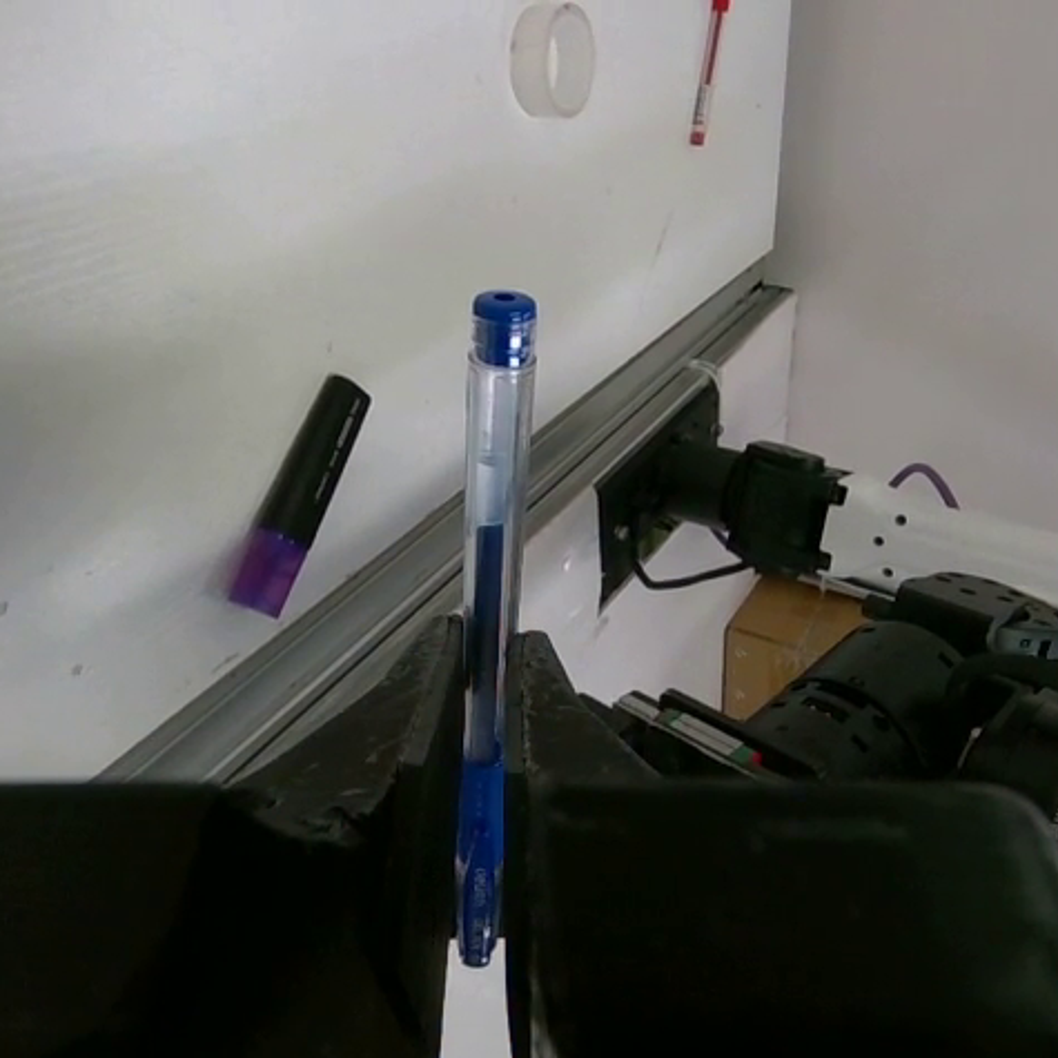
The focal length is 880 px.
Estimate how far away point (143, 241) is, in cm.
28.8
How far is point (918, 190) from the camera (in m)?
0.752
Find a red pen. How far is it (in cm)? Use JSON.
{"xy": [702, 128], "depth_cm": 60.8}
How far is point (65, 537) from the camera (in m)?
0.293
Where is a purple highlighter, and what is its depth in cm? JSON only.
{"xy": [310, 473], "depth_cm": 36.5}
